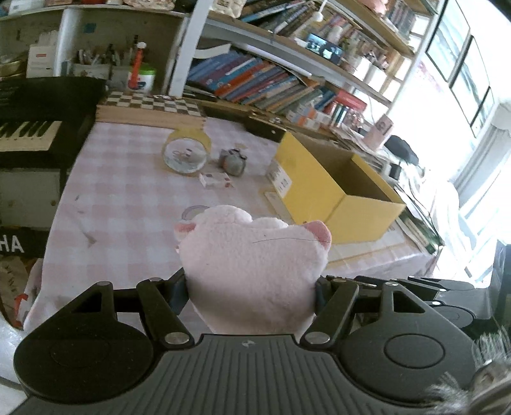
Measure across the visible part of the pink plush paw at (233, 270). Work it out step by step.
Physical size ≈ 6.9 cm
Opposite edges: (181, 262), (315, 285)
Size in the image = √((315 − 181)² + (285 − 262)²) = 136 px
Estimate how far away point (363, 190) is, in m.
0.56
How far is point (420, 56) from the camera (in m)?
0.72
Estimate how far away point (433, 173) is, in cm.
175.3
